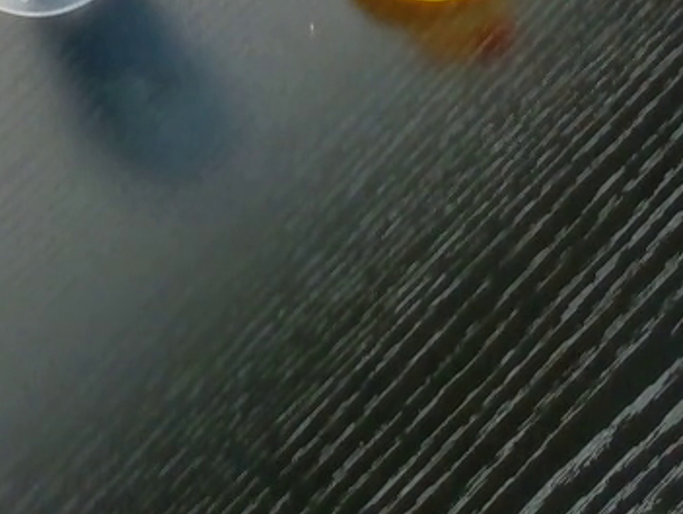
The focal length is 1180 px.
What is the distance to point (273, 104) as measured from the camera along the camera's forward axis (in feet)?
1.008

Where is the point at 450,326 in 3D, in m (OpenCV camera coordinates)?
(0.026, 0.017, 0.287)

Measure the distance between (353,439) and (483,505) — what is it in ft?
0.110

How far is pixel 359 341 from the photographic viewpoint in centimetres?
28.6

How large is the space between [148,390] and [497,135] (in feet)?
0.353

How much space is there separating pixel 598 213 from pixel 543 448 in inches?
2.35

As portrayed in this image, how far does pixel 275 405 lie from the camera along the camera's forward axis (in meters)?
0.283

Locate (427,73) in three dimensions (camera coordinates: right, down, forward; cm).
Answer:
(2.2, -4.7, 30.8)

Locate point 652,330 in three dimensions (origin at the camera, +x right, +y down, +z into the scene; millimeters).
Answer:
(73, 17, 284)

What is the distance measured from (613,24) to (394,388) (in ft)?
0.359

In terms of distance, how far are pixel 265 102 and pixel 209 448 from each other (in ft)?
0.299

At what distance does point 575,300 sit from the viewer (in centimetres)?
28.7

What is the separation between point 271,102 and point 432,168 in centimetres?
4.5

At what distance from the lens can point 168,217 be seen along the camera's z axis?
0.981 feet

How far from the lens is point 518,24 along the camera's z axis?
0.311 m

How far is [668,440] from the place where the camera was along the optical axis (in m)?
0.276

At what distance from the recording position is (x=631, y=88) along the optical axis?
303mm

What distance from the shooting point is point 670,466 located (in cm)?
27.4
